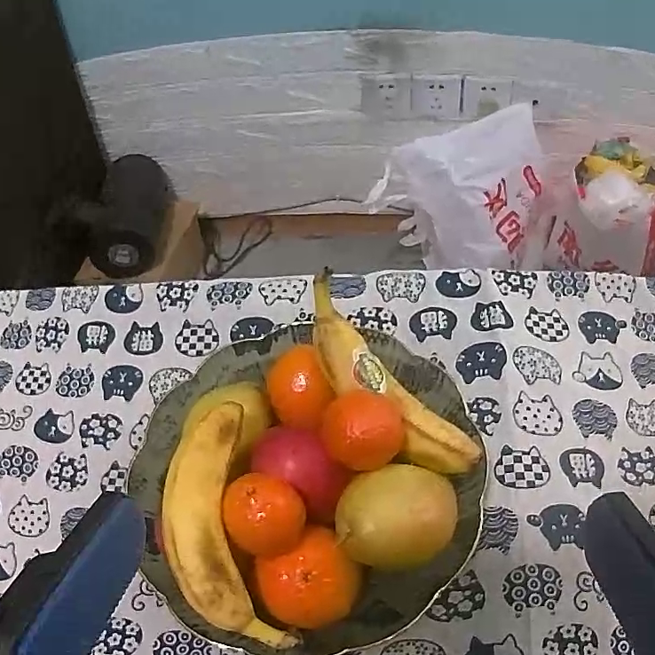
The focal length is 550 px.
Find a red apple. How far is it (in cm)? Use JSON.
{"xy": [295, 461], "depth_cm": 32.3}
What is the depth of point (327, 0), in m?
0.723
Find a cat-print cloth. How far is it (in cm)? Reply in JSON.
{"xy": [543, 637], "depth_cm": 28.7}
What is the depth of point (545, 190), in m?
0.861
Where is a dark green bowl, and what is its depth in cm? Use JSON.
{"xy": [446, 382], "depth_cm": 36.4}
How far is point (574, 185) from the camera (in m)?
0.795
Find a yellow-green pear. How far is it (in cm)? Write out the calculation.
Location: (398, 514)
Edge pixels: (335, 517), (459, 517)
Span in pixels = 459 - 335 = 124 px
True span ~ 7.1 cm
Depth = focal length * true span / span in pixels = 550 * 7.1 / 124 = 31.5 cm
